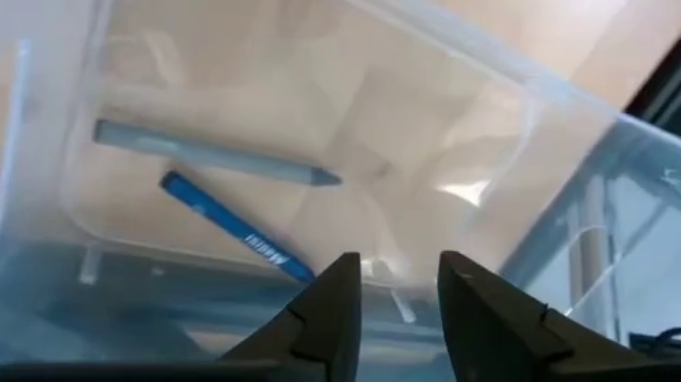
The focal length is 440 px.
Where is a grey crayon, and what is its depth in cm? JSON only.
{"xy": [141, 139], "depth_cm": 15.5}
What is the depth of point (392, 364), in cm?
25.2
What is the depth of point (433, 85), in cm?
18.0
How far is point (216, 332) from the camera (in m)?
0.186
